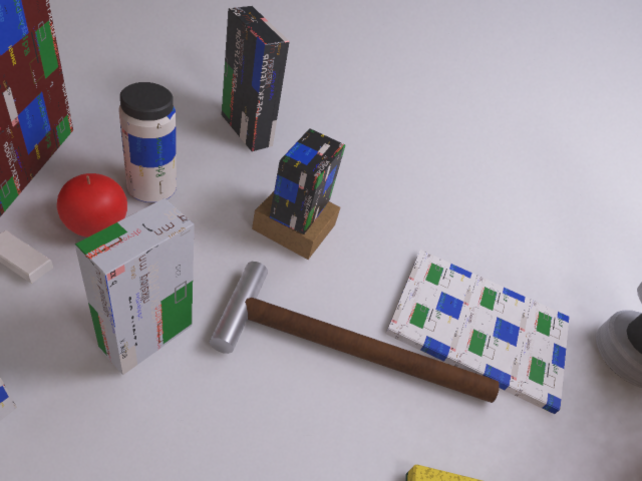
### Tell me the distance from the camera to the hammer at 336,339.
~56.2 cm

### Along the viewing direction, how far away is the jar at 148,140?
~59.0 cm

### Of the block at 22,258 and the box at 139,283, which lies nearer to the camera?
the box

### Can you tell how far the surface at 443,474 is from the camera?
~48.4 cm

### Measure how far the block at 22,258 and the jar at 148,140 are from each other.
~18.5 cm

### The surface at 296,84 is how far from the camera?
~91.8 cm

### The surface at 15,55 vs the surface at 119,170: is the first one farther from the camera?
no

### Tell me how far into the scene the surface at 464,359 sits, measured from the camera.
~59.1 cm

